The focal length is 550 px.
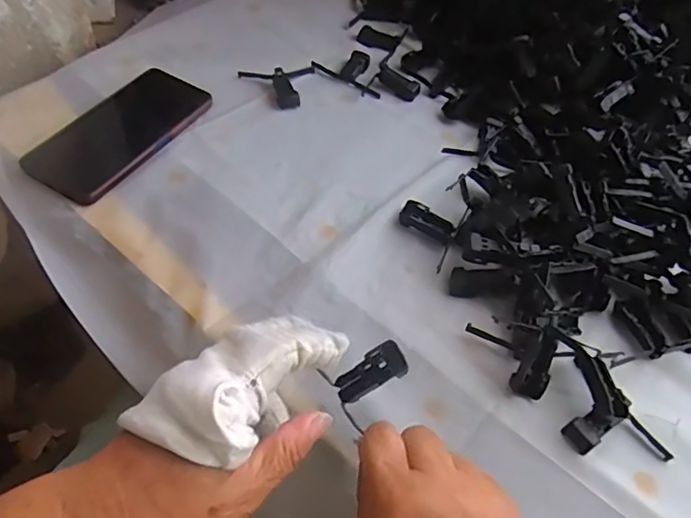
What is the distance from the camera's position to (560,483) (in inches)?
13.56

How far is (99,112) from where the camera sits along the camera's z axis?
0.496 meters

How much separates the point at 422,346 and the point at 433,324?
21 millimetres

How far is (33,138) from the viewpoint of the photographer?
466 millimetres

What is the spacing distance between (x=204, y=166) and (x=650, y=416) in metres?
0.397

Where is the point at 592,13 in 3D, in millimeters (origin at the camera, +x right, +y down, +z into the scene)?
(246, -245, 549)

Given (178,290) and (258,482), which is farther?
(178,290)

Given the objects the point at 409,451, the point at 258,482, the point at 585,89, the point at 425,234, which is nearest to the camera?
the point at 258,482

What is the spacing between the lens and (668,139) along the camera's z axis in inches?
20.47

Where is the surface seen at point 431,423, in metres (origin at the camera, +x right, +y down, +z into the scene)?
(0.057, 0.109, 0.365)

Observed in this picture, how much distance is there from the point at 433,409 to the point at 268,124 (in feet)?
1.006

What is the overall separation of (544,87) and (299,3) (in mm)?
306

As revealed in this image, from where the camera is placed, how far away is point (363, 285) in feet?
1.368

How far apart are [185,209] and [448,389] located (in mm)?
249

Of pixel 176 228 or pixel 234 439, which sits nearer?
pixel 234 439

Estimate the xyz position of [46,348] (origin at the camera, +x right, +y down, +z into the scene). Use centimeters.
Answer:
(-44.2, 13.3, 81.5)

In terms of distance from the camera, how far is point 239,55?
0.576 meters

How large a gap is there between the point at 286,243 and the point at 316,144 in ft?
0.401

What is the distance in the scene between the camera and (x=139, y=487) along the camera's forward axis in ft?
0.747

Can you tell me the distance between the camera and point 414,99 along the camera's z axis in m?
0.568

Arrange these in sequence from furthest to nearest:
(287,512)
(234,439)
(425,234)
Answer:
(425,234) → (287,512) → (234,439)

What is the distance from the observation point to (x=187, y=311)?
39.4 centimetres
